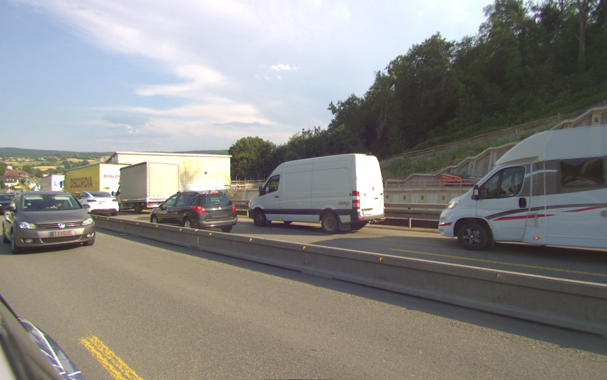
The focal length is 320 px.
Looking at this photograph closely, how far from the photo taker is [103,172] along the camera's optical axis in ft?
88.0

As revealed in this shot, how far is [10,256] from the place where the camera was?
7510 millimetres

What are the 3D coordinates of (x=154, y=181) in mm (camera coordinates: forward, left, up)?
(20769, 9492, 460)

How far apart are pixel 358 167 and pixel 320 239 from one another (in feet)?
8.51

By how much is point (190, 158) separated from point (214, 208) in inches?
2489

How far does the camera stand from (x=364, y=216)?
10.2 metres

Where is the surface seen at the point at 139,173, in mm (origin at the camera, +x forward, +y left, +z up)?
(20887, 10567, 997)

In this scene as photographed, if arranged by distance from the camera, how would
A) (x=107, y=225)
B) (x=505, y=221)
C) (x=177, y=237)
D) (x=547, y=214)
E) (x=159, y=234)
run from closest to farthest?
(x=547, y=214), (x=505, y=221), (x=177, y=237), (x=159, y=234), (x=107, y=225)

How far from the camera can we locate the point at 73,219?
9.03 m

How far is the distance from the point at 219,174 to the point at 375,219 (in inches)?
2669

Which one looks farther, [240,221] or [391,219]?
[391,219]

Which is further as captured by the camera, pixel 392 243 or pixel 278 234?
pixel 278 234

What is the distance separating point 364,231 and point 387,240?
7.17 feet

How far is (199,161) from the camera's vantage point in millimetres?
70828

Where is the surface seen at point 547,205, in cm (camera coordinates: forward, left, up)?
(661, -521, -33)

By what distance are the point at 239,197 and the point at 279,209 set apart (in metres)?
62.4

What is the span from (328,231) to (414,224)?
4295 mm

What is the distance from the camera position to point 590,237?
20.3 feet

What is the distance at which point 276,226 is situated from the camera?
13.4 metres

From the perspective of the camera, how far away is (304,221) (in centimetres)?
1151

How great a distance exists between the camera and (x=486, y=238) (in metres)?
7.43

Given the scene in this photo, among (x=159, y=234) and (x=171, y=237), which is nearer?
(x=171, y=237)

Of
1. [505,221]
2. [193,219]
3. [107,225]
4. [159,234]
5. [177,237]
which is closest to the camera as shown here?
[505,221]
